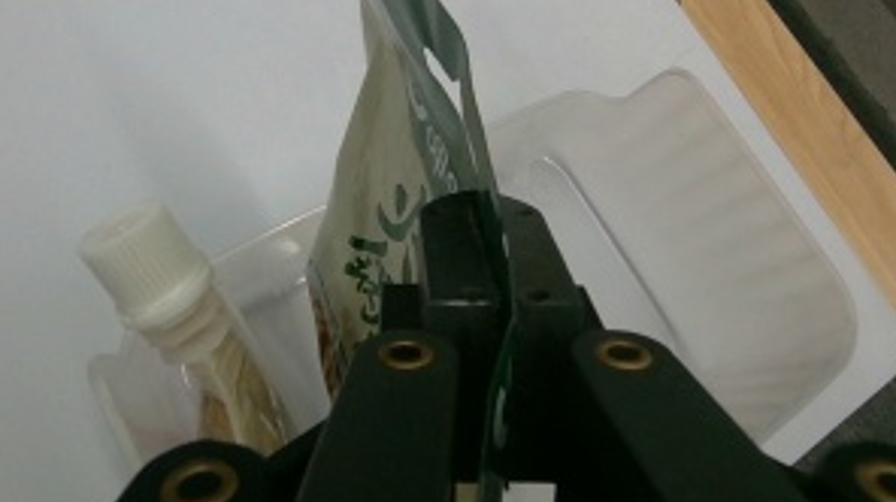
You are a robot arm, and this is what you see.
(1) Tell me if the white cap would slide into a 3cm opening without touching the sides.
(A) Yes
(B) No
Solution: A
